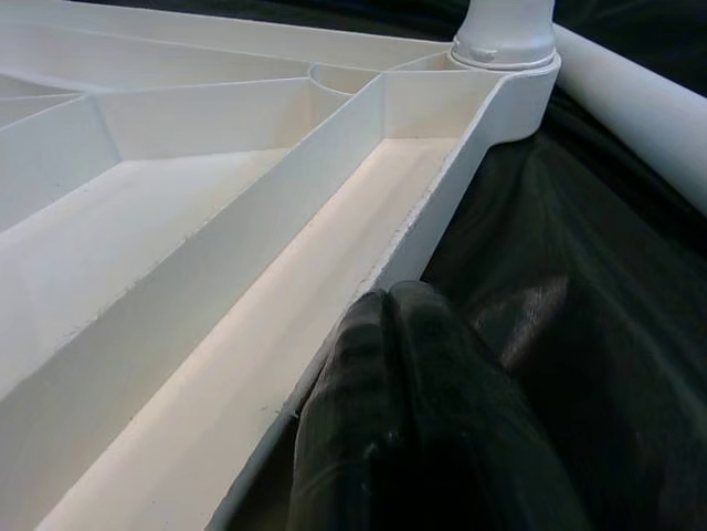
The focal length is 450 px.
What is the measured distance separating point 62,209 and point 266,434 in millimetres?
151

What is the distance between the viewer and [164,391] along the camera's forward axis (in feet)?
0.361

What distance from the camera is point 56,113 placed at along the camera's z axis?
0.177 metres

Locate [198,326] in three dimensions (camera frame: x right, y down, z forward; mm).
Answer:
(-42, 18, 120)

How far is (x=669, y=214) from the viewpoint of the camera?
0.183m

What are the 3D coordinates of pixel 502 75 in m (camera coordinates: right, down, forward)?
(0.067, -0.083, 0.200)

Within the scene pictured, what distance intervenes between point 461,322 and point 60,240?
154 millimetres

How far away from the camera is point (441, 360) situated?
63 mm

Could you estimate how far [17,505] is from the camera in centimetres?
7.6

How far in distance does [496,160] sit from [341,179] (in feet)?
0.262

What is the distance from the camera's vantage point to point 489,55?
206mm

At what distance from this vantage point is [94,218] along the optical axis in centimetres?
17.4

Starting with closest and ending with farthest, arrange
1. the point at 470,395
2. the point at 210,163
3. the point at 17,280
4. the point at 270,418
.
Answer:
the point at 470,395, the point at 270,418, the point at 17,280, the point at 210,163

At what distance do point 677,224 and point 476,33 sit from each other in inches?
4.76

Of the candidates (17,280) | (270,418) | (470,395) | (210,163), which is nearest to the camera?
(470,395)

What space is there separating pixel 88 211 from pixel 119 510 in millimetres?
126

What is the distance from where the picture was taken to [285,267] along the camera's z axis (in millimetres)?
146

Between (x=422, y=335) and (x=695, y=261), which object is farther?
(x=695, y=261)

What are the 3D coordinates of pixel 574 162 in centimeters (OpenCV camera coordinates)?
(10.8, -4.8, 21.8)

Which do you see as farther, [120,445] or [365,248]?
[365,248]

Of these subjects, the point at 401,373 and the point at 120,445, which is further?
the point at 120,445

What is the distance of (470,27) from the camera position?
0.697 ft
